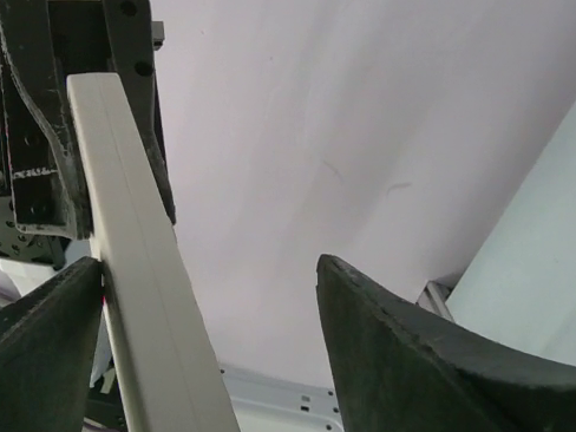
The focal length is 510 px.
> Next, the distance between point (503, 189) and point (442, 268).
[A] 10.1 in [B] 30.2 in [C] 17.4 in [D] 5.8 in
D
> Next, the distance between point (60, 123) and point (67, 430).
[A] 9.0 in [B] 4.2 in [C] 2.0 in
B
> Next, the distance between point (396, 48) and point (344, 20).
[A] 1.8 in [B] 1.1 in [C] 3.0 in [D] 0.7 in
C
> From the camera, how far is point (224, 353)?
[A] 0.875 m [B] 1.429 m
A
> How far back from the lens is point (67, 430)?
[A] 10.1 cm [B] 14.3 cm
A
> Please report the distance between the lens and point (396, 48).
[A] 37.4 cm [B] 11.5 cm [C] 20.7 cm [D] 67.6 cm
D
